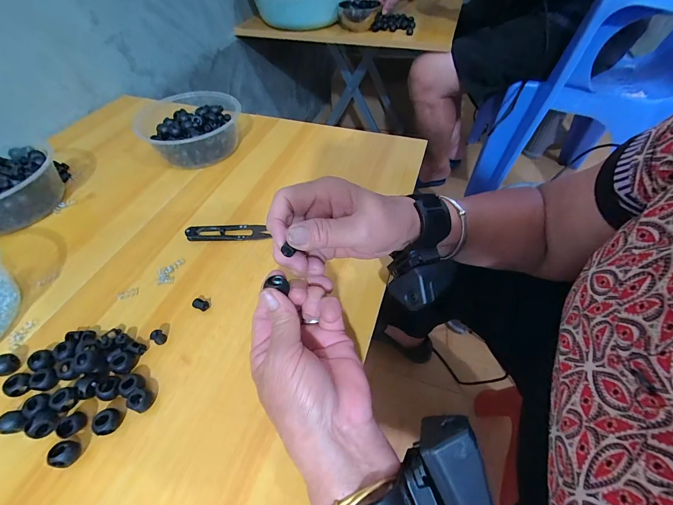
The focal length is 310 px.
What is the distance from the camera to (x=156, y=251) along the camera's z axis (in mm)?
332

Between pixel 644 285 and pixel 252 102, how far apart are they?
3.248ft

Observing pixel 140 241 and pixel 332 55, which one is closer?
pixel 140 241

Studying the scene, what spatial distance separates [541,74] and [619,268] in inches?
26.52

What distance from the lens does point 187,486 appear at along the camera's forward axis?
0.204 meters

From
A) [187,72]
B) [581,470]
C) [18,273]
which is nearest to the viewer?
[581,470]

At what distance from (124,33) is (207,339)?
1.996 ft

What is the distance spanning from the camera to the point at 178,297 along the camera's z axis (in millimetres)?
298

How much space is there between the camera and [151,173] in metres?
0.423

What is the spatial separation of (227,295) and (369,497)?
0.207m

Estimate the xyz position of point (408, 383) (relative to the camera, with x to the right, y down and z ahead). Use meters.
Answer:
(0.166, 0.300, 0.702)

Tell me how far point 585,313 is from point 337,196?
0.596 ft

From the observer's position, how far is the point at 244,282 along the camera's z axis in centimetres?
31.1

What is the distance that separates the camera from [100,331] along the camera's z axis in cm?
27.7

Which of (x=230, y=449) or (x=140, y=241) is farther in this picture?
(x=140, y=241)

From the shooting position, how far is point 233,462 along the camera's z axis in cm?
21.0

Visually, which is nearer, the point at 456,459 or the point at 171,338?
the point at 456,459

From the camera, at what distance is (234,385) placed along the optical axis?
243 millimetres

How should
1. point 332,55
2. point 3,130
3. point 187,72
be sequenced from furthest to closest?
point 332,55 > point 187,72 > point 3,130

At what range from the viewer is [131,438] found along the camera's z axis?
227 millimetres

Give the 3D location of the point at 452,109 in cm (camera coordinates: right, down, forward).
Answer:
(30.4, -37.5, 80.5)

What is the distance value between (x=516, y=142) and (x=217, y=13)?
79.7 centimetres

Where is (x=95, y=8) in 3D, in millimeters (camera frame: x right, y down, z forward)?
(-394, -398, 500)
